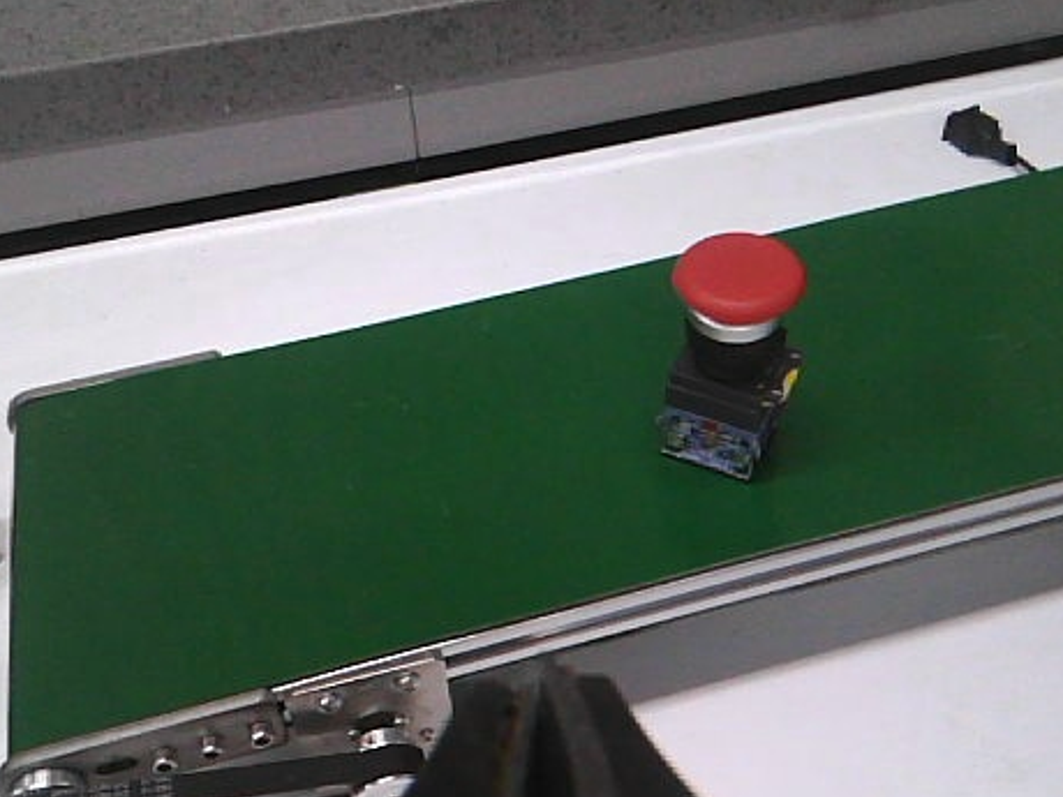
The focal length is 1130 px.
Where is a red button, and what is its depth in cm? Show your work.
Location: (738, 278)
Edge pixels: (673, 279), (805, 279)
Size in the image = 805 - 673 = 132 px
Physical size ≈ 3.7 cm
Distance = focal length * physical size / size in the image = 1130 * 3.7 / 132 = 31.7 cm
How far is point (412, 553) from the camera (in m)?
0.367
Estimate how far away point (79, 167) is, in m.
0.565
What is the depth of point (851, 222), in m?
0.462
